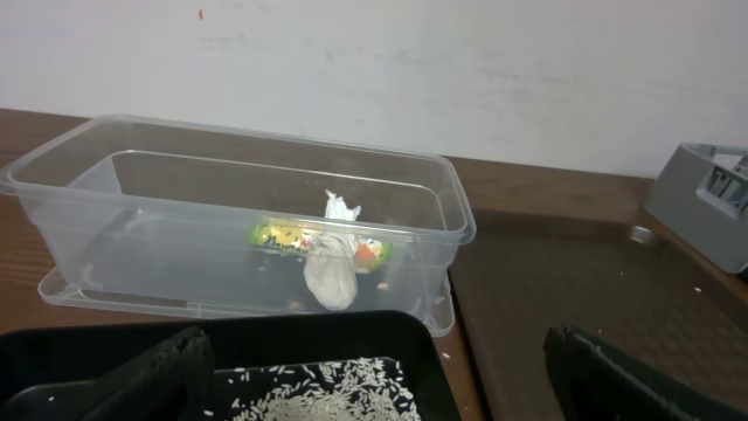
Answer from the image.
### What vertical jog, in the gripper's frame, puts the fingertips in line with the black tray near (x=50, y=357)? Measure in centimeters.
Move 10.6 cm down.

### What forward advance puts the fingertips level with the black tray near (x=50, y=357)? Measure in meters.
Looks like 0.093 m.

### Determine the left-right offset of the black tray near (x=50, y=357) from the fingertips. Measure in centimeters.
19.5 cm to the left, approximately.

